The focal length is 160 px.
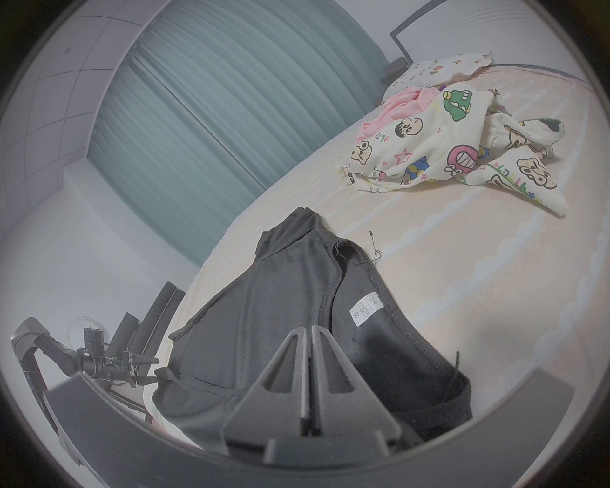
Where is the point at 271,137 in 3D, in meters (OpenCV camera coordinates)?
(-0.307, -0.961, 1.309)

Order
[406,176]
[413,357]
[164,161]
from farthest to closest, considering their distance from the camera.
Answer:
[164,161], [406,176], [413,357]

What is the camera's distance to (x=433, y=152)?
15.2cm

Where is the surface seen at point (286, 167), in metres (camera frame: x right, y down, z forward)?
(-0.181, -0.720, 1.466)

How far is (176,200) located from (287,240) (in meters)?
2.058

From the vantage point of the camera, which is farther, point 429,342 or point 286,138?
point 286,138

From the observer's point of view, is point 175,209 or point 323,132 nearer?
point 323,132

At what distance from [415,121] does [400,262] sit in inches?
7.16

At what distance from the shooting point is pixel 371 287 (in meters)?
0.150

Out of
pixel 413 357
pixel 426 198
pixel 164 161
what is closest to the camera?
pixel 413 357

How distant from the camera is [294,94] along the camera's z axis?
1.100 m

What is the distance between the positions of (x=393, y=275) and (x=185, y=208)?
7.296 ft

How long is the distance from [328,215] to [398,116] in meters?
0.219

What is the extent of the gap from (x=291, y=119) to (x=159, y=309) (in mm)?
2481

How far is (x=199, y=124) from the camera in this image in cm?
118.2

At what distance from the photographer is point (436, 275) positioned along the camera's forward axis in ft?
0.382

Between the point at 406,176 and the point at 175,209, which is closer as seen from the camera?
the point at 406,176

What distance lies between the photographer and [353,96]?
110.5 centimetres

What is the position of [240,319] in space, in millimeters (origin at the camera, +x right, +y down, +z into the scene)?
(-114, 131, 263)

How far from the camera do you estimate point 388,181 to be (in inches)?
8.95

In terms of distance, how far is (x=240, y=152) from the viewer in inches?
54.00

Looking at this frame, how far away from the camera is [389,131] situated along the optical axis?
0.190 meters

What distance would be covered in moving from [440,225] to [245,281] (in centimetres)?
35.2
